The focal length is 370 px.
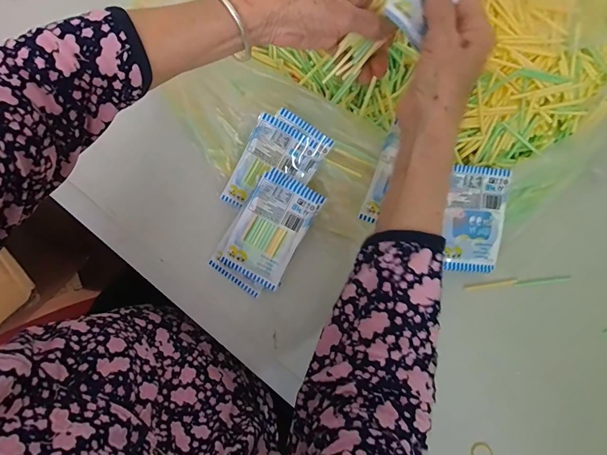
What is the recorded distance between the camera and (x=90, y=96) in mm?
270

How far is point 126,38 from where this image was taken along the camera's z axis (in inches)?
10.35

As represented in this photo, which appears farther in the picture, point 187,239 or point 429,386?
point 187,239

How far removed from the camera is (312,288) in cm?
39.1

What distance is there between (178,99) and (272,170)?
0.126 m

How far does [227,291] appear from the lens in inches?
15.55

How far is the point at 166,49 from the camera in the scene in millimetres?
280

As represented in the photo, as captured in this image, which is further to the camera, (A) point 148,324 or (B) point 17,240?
(B) point 17,240

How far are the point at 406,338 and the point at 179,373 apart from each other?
8.50 inches

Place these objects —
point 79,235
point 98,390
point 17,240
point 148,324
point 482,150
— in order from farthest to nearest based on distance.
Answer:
point 79,235
point 17,240
point 482,150
point 148,324
point 98,390

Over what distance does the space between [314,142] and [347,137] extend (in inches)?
1.35

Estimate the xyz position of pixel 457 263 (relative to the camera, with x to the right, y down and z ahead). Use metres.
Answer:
(0.158, 0.037, 0.397)

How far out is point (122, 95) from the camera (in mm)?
282

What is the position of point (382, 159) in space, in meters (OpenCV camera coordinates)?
(0.076, -0.067, 0.369)

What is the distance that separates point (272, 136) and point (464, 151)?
20.3 centimetres

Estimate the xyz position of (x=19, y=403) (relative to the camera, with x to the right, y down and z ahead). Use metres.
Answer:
(-0.169, 0.105, 0.206)

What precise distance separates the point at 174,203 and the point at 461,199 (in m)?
0.303

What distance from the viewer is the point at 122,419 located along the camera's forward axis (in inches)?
9.89

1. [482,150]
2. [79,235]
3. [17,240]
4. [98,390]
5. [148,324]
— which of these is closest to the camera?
[98,390]

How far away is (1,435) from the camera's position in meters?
0.185

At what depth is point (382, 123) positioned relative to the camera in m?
0.401

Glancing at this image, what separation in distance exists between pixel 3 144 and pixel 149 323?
0.224 metres
